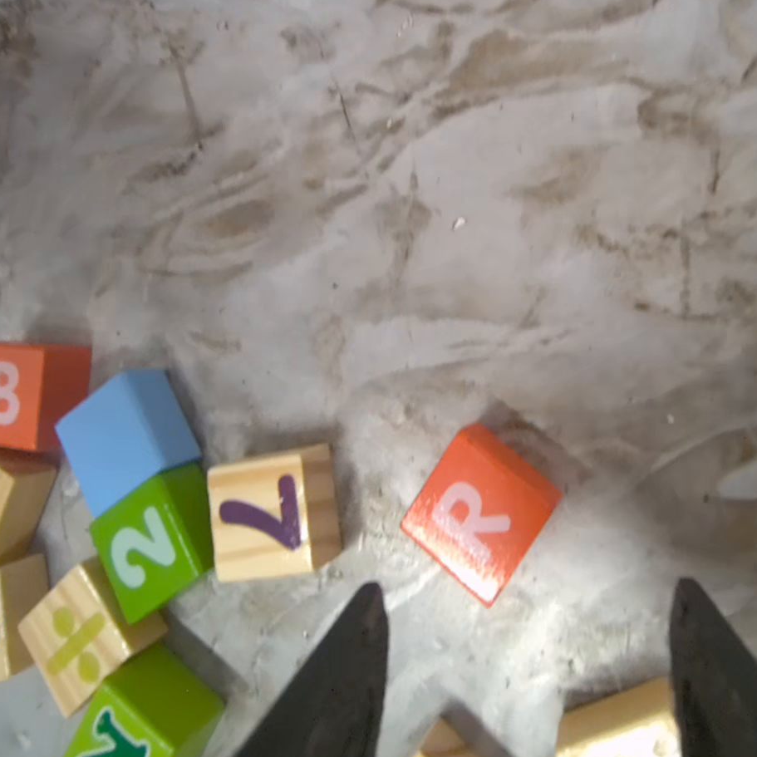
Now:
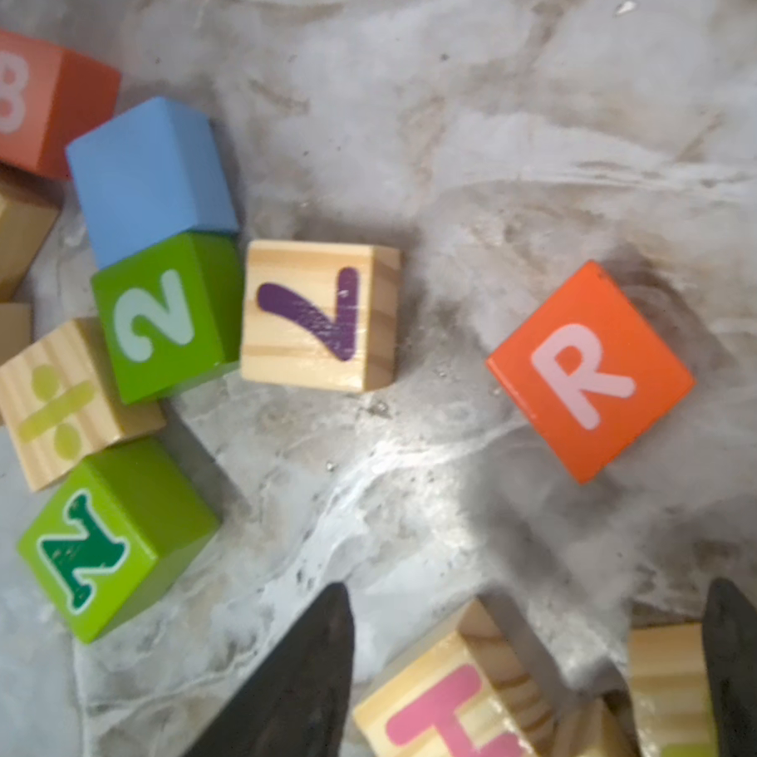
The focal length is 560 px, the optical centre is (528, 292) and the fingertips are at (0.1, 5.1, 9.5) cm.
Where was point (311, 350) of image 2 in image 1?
[267, 547]
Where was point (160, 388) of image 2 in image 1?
[157, 604]
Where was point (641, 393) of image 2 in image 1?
[516, 525]
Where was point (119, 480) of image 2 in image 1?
[134, 691]
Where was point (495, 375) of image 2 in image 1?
[410, 533]
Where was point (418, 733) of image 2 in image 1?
out of view
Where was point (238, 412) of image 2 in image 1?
[225, 604]
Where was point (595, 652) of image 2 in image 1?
[540, 741]
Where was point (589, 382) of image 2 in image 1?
[477, 526]
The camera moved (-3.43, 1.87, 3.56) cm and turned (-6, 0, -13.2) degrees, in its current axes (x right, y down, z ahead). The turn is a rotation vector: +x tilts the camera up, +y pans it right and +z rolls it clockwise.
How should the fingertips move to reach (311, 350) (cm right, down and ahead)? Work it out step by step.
Same point in image 1: (267, 547)
Lens distortion: small
Corrected for the turn = (267, 547) rotated by (6, 0, 13.2) degrees = (233, 417)
Shift in x = 233 - 311 = -78 px
Pixels from centre = 233 - 528 = -295 px
Depth = (focal length * move right - pixels from centre * move ahead) / shift = (560 * (-3.43) - (-295) * 3.56) / (-78) = (-1920.8 - (-1050.2)) / (-78) = -870.6 / (-78) = 11.2 cm
Right of the camera = (x - centre x) * depth / focal length = (311 - 528) * 11.2 / 560 = -4.3 cm
Down from the camera = (y - centre y) * depth / focal length = (350 - 292) * 11.2 / 560 = 1.2 cm
Offset = (right, down, depth) - fingertips = (-4.3, 1.2, 11.2) - (0.1, 5.1, 9.5) = (-4.4, -3.9, 1.7) cm
If I closed now, would that point be between the fingertips? no
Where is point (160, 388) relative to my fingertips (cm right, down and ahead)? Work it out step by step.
Same point in image 1: (157, 604)
Lens distortion: small, but non-square pixels can throw off triangulation
Depth by eye ~ 12.6 cm
Right of the camera ~ -8.3 cm
Down from the camera ~ 2.0 cm
Offset = (right, down, depth) - fingertips = (-8.3, 2.0, 12.6) - (0.1, 5.1, 9.5) = (-8.4, -3.1, 3.1) cm
If I closed now, would that point be between the fingertips? no
